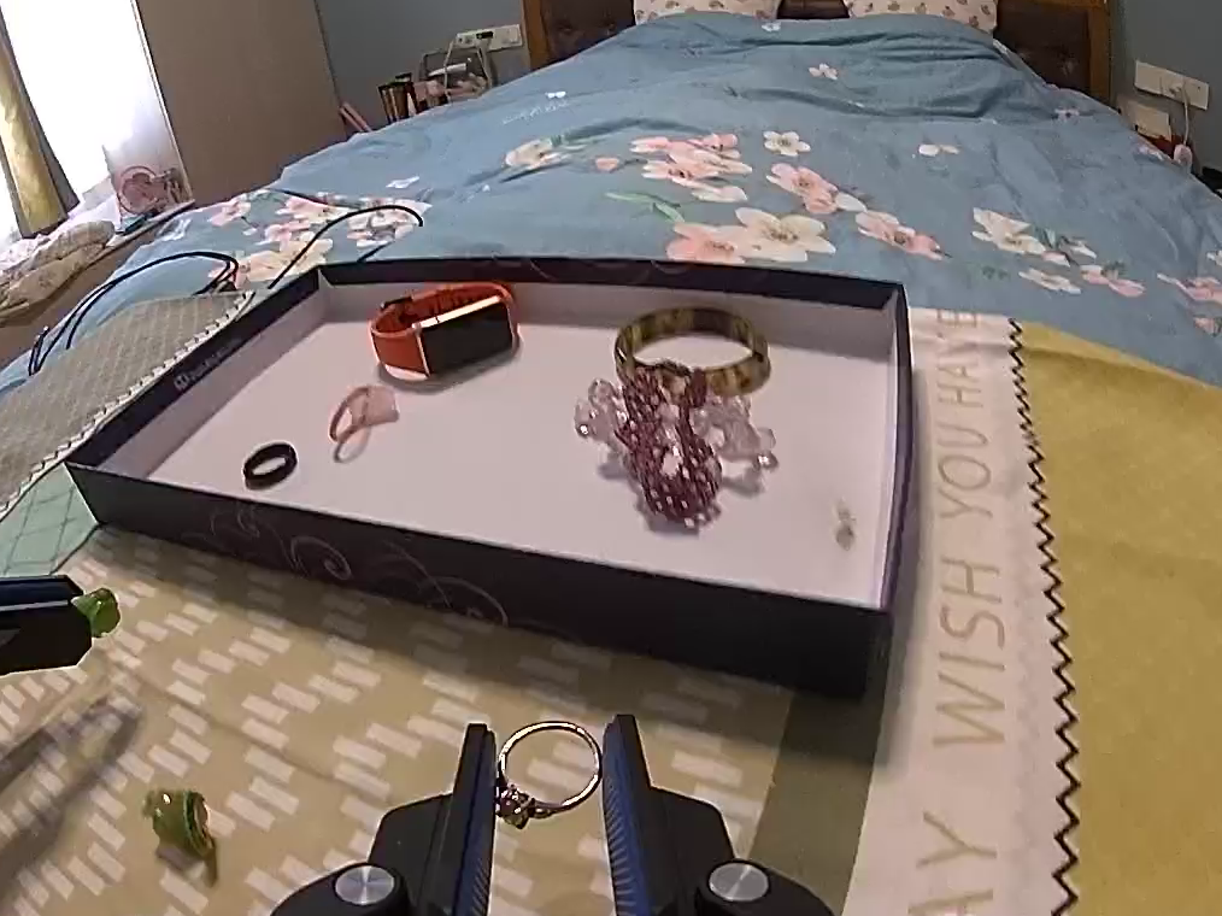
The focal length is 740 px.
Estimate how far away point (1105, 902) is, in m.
0.113
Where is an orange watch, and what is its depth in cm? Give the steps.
Pixel: (435, 330)
Opposite edges: (375, 351), (513, 305)
Apparent span = sqrt((513 - 375)^2 + (351 - 305)^2) = 145 px
Real span ≈ 6.3 cm
Distance = focal length * real span / apparent span = 740 * 6.3 / 145 = 32.2 cm
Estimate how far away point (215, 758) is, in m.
0.183
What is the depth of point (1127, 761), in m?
0.136
